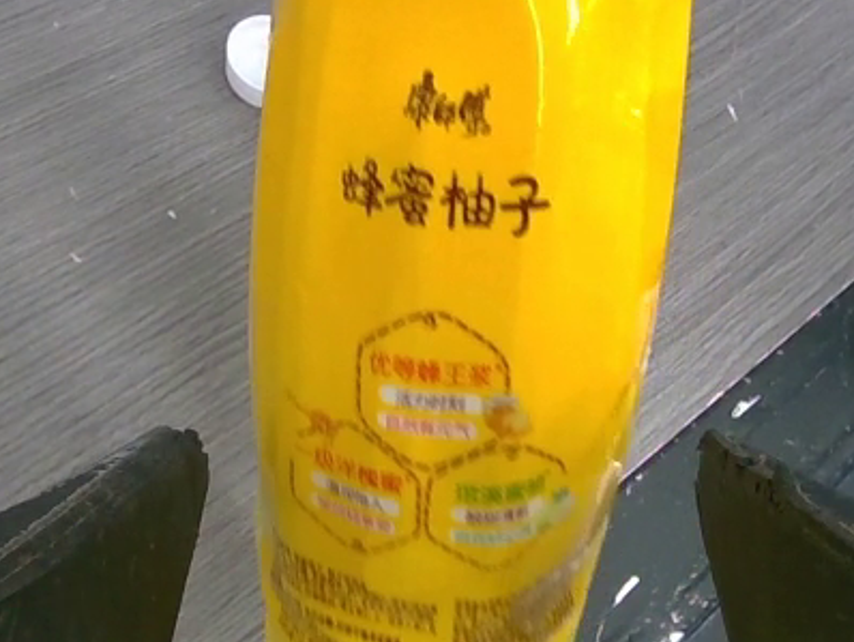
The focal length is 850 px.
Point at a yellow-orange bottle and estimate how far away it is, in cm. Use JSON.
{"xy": [483, 7], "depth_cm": 9.3}
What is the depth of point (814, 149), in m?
0.398
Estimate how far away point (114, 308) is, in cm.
27.6
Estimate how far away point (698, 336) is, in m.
0.351
